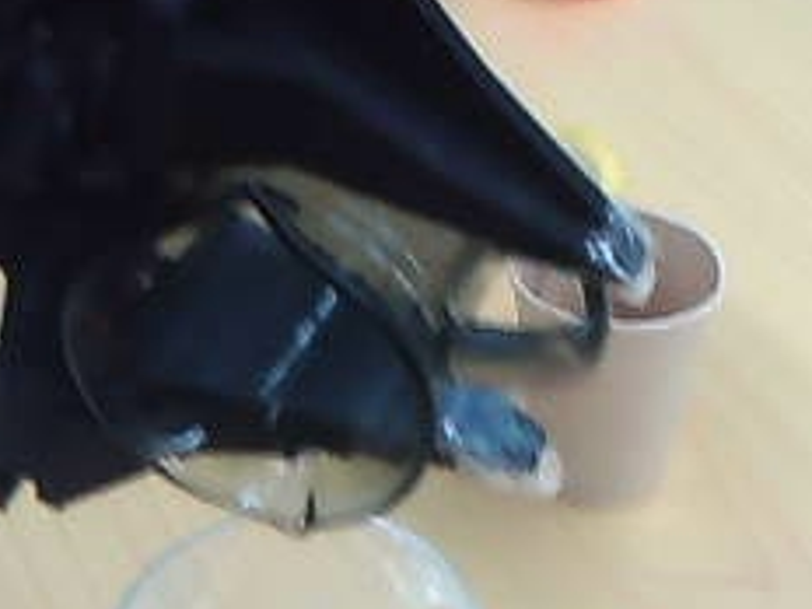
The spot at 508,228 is 10.9 inches above the table.
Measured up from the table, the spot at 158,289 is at 10.2 inches.
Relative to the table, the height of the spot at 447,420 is 9.2 inches.
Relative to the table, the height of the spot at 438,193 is 11.1 inches.
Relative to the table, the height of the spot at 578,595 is 0.0 inches.
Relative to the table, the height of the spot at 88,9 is 12.0 inches.
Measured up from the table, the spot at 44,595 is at 0.0 inches.
